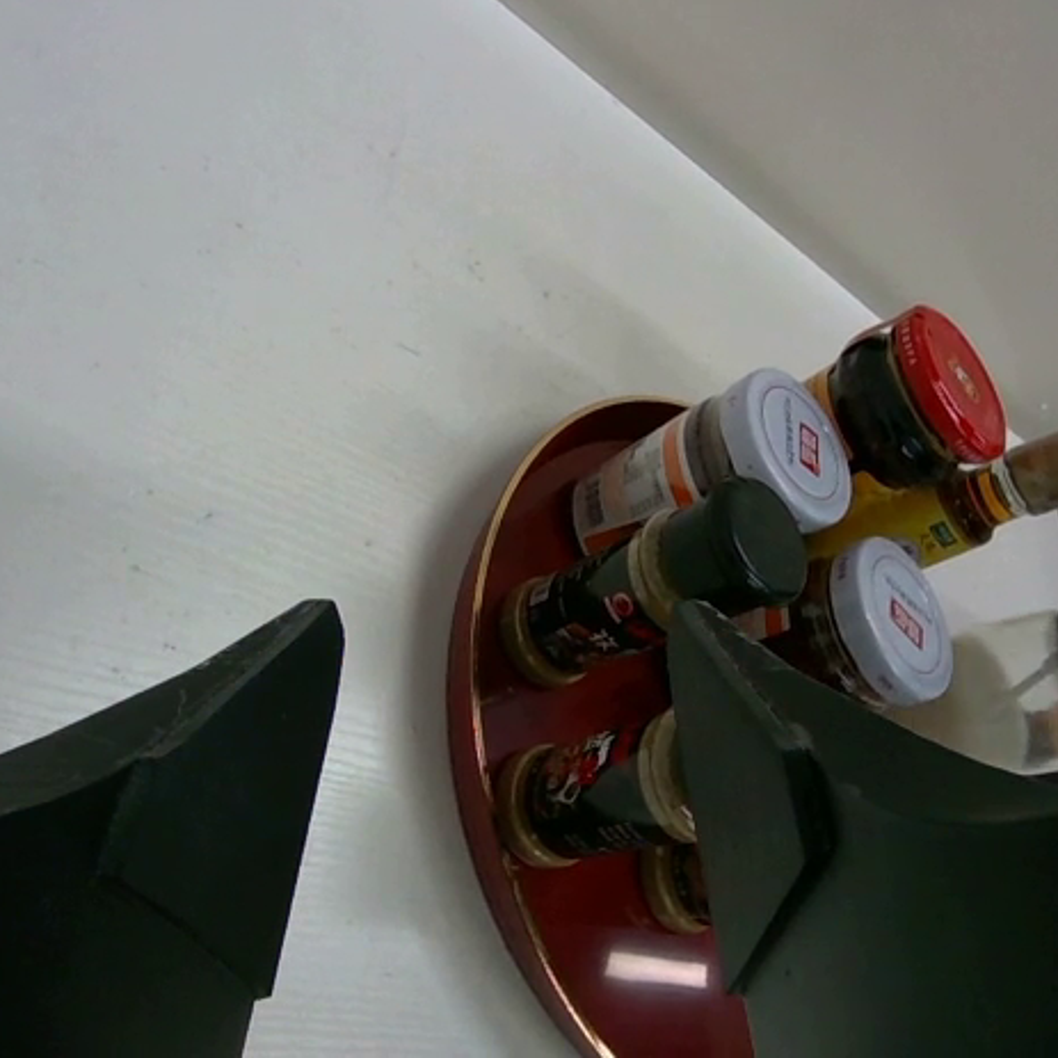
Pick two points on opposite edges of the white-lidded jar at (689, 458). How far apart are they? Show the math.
True span: about 9.0 cm
Opposite edges: (602, 466), (841, 446)
Span in pixels = sqrt((841 - 602)^2 + (466 - 446)^2) = 240 px
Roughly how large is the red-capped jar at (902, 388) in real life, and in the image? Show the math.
True span: about 6.2 cm
Opposite edges: (874, 327), (944, 476)
Span in pixels = sqrt((944 - 874)^2 + (476 - 327)^2) = 165 px
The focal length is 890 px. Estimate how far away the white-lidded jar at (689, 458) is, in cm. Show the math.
Depth = focal length * true span / span in pixels = 890 * 9.0 / 240 = 33.4 cm
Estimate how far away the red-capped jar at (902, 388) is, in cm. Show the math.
Depth = focal length * true span / span in pixels = 890 * 6.2 / 165 = 33.4 cm
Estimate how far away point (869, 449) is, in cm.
33.7
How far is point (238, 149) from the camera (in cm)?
32.9
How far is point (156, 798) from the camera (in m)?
0.078
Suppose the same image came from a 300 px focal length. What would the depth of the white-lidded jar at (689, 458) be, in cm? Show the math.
Depth = focal length * true span / span in pixels = 300 * 9.0 / 240 = 11.2 cm
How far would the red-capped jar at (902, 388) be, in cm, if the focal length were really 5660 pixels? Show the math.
Depth = focal length * true span / span in pixels = 5660 * 6.2 / 165 = 212.7 cm
